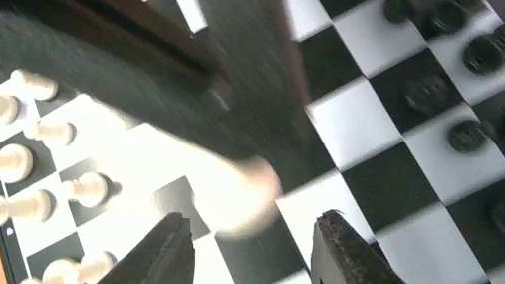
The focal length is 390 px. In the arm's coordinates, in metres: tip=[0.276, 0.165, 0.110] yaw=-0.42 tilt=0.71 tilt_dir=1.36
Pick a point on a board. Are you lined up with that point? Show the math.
Board: at (417, 197)
Where the gripper would land if lowered vertically: (285, 214)
Error right in the picture ≈ 0.057 m
Error up in the picture ≈ 0.008 m
Picture right, in the arm's axes = (cos(yaw), sin(yaw)) = (cos(-0.42), sin(-0.42)) = (0.913, -0.408)
Picture up, in the arm's axes = (-sin(yaw), cos(yaw)) = (0.408, 0.913)
Move = error right × picture right + error up × picture up = 0.057 × (0.913, -0.408) + 0.008 × (0.408, 0.913) = (0.055, -0.016) m
Target = tip + move = (0.276, 0.165) + (0.055, -0.016) = (0.331, 0.149) m
Distance to move = √(0.055² + (-0.016)²) = 0.057 m
Lined up (within 0.02 m)? 0.057 ≥ 0.02, so no
